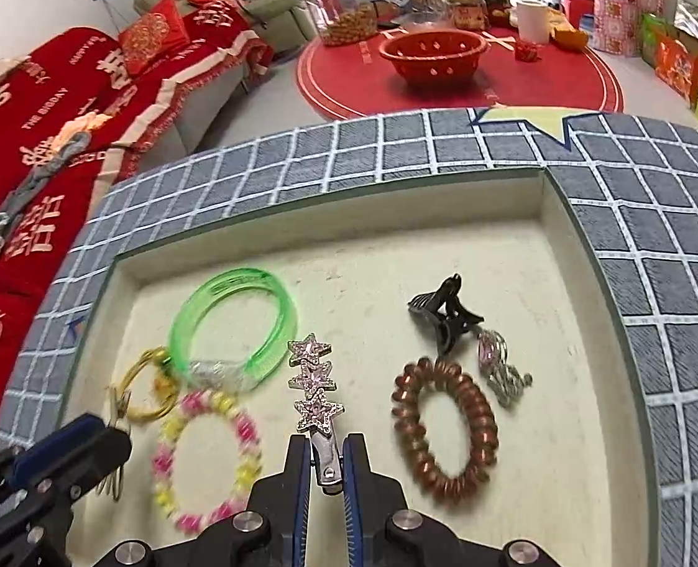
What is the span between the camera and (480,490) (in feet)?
0.422

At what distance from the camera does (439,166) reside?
0.836 feet

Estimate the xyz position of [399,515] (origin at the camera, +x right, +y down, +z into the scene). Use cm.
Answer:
(1.2, 4.9, 7.1)

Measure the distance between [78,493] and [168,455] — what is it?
64 mm

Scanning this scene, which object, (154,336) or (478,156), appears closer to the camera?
(154,336)

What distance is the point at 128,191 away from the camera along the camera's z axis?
0.383 meters

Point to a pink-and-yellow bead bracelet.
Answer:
(209, 462)

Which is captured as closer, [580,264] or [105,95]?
[580,264]

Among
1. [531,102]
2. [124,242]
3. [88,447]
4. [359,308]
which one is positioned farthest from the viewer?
[531,102]

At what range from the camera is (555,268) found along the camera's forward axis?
0.183m

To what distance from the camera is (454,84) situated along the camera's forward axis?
0.551 meters

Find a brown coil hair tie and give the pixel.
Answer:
(443, 428)

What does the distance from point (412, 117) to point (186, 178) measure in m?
0.222

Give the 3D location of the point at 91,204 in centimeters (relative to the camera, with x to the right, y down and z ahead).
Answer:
(-66.3, -23.8, 83.0)

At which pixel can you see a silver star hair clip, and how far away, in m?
(314,387), 0.138 m

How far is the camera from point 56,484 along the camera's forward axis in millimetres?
100

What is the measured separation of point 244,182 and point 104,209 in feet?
0.679

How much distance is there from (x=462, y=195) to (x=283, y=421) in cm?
15.0

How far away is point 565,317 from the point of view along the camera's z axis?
0.542ft

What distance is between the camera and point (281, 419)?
0.168 meters
